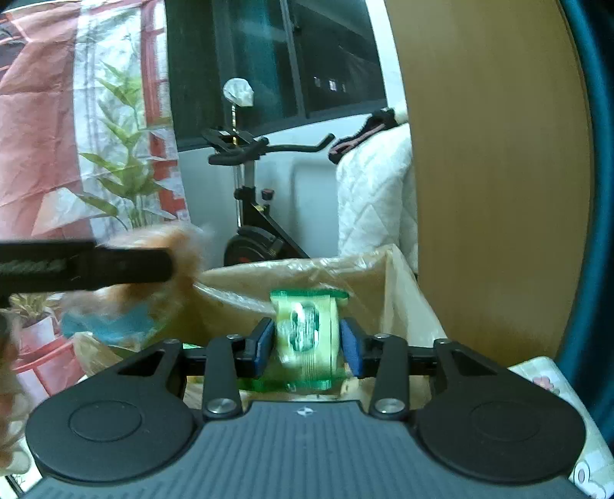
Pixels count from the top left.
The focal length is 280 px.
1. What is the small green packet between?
The gripper's two blue-tipped fingers
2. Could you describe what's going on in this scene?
A black gripper is holding a small green packet in front of an open box lined with plastic. Behind it are an exercise bike, a window and a hanging cloth with a leafy plant print, with a tall wooden panel to the right. Another dark tool and part of a hand show at the left edge.
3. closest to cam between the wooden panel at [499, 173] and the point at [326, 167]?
wooden panel at [499, 173]
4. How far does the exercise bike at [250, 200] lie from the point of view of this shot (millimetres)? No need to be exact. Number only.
1207
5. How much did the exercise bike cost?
The photo doesn't show its price, so I can't tell.
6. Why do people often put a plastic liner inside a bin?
To keep it clean
